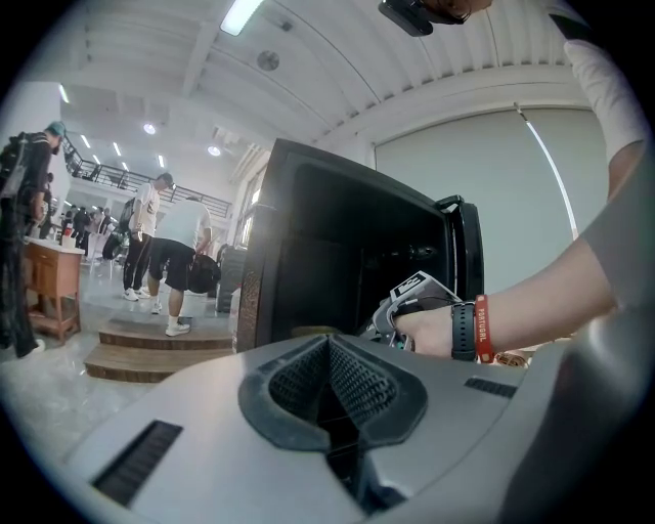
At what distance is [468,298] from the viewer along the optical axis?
263 mm

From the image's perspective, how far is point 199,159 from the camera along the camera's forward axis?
475.9cm

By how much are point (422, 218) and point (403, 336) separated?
0.840 feet

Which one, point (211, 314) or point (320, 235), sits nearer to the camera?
point (320, 235)

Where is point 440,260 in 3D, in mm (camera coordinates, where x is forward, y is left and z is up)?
(308, -257, 2)

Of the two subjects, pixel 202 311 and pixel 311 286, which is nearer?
pixel 311 286

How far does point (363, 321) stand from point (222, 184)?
8.092 m

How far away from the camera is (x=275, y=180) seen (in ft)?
0.617

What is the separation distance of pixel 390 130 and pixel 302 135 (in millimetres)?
1407

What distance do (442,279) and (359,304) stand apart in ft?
1.037

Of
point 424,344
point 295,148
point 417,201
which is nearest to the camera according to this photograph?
point 424,344

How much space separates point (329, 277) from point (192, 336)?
5.567 feet

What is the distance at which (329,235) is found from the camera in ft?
1.636

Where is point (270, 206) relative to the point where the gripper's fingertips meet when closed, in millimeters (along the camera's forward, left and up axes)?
(74, 80, 123)

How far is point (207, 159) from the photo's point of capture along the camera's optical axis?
5.020m

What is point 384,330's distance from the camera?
0.205m

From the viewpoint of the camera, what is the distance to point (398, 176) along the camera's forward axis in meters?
1.575

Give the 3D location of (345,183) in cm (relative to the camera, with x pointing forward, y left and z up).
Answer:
(24.3, -3.0, 13.0)

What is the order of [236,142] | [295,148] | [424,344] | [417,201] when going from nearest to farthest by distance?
[424,344] < [295,148] < [417,201] < [236,142]

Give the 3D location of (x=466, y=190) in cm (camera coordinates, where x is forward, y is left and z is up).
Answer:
(107.1, -127.2, 64.8)

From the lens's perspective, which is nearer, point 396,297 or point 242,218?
point 396,297

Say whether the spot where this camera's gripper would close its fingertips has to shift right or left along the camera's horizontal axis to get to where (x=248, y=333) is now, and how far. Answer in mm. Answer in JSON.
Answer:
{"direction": "left", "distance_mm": 105}

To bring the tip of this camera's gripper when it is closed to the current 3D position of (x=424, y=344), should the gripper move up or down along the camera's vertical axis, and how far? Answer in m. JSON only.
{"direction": "down", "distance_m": 0.047}

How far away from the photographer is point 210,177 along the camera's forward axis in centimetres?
533.5

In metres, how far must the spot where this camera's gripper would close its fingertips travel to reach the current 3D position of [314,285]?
0.411

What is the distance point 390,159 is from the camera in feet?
5.512

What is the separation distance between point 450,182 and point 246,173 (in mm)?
7706
